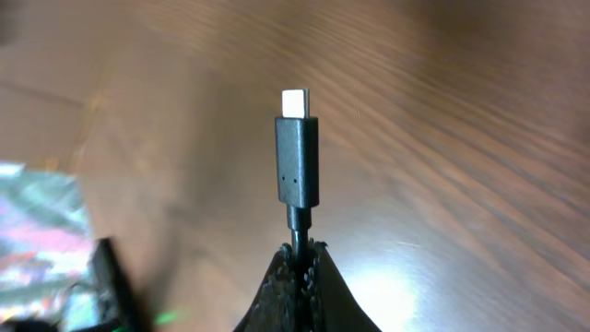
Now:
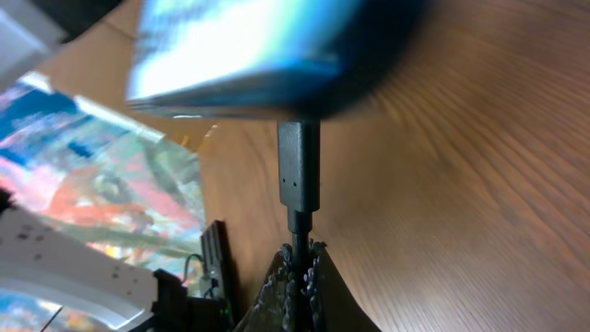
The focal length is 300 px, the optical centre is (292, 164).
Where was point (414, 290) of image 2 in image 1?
[271, 242]
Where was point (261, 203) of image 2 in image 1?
[138, 206]
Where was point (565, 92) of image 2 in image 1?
[345, 16]
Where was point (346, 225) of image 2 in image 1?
[209, 201]
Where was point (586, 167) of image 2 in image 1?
[368, 81]
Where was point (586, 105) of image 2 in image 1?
[360, 24]
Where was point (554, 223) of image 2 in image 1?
[355, 140]
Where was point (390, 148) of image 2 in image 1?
[230, 111]
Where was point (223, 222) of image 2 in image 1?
[108, 239]
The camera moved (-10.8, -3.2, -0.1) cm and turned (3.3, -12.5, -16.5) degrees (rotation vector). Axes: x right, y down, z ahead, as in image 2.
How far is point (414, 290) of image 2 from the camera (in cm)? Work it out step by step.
In image 1: (271, 242)
Lens distortion: small
With the camera's turn undone = (271, 242) rotated by (-3.3, 12.5, 16.5) degrees = (312, 261)
Disparity in x = 312 - 414 = -102 px
Pixels from centre = 312 - 292 = 20 px
Depth = (focal length * move right - pixels from centre * move ahead) / disparity = (300 * (-10.8) - 20 * (-0.1)) / (-102) = (-3240 - (-2)) / (-102) = -3238 / (-102) = 31.7 cm
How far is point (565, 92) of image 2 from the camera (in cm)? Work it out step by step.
In image 1: (345, 16)
Lens distortion: small
With the camera's turn undone = (345, 16) rotated by (-3.3, 12.5, 16.5) degrees = (454, 58)
Disparity in x = 454 - 565 = -111 px
Pixels from centre = 454 - 292 = 162 px
Depth = (focal length * move right - pixels from centre * move ahead) / disparity = (300 * (-10.8) - 162 * (-0.1)) / (-111) = (-3240 - (-16.2)) / (-111) = -3223.8 / (-111) = 29.0 cm
